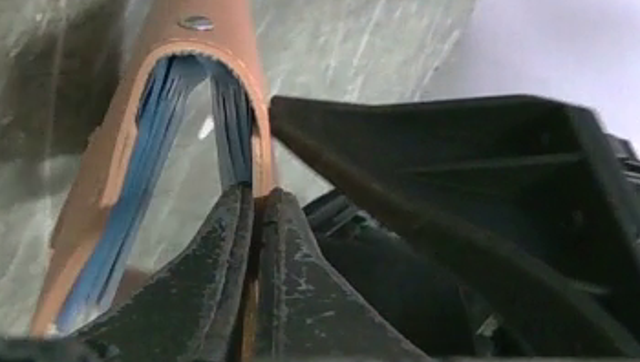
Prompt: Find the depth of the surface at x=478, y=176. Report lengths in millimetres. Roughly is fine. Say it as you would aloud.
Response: One hundred ninety-eight millimetres

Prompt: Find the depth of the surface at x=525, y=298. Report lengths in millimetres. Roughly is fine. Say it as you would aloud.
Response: One hundred seventy-two millimetres

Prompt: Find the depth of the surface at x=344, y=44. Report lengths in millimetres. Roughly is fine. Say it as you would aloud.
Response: Four hundred nine millimetres

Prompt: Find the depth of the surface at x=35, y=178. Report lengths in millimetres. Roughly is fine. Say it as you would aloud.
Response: Two hundred twenty-two millimetres

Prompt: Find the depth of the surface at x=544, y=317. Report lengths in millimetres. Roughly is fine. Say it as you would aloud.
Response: One hundred seventy millimetres

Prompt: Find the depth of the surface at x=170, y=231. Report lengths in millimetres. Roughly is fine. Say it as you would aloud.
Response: Three hundred ten millimetres

